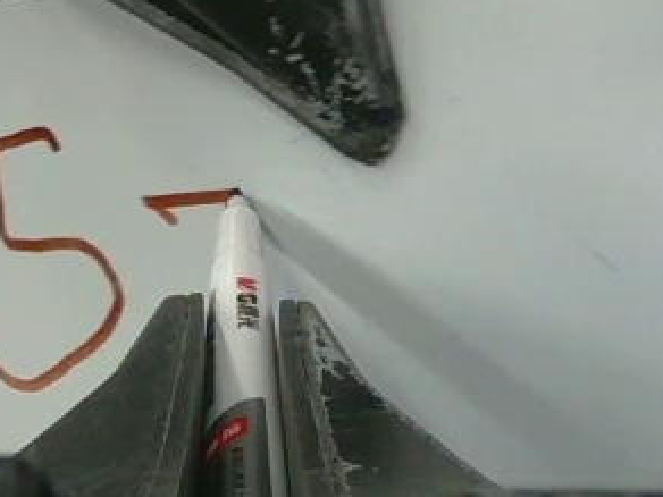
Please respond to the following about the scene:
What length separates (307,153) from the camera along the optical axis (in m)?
0.183

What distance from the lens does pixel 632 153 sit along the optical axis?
6.33 inches

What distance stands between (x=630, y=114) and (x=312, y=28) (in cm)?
5.3

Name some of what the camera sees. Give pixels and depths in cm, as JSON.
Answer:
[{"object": "red-and-white marker", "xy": [237, 273], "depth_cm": 14.6}]

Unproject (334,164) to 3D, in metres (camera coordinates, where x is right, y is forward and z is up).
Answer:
(0.000, 0.181, 0.016)

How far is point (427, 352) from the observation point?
0.182 meters

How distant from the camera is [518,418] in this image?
0.178m

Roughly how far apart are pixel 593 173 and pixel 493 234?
0.020 m

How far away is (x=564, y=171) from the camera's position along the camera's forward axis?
0.542 feet

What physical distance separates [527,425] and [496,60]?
0.063 meters

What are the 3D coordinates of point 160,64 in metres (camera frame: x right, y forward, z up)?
(-0.034, 0.191, 0.036)

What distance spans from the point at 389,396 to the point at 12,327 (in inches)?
3.63

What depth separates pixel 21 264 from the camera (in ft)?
0.715

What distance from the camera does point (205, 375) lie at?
4.81 inches

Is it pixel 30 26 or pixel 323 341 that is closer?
pixel 323 341

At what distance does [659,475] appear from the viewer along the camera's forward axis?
0.565 ft

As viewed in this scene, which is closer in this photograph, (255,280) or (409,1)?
(255,280)

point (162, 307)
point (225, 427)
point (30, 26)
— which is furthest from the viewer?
point (30, 26)
